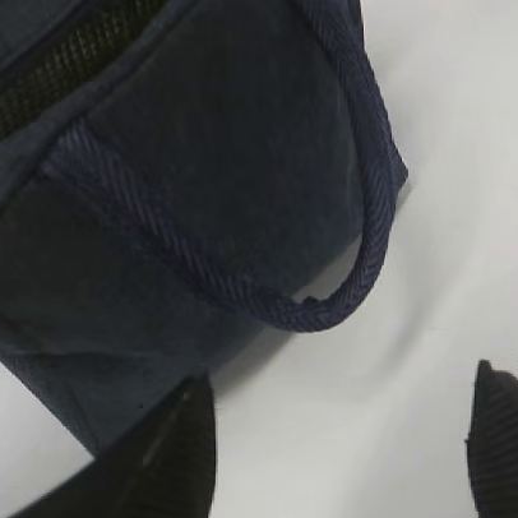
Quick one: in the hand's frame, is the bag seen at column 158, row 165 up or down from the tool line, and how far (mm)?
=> up 24 millimeters
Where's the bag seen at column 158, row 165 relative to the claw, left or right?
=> left
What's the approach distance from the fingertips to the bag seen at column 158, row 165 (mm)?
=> 103 millimeters
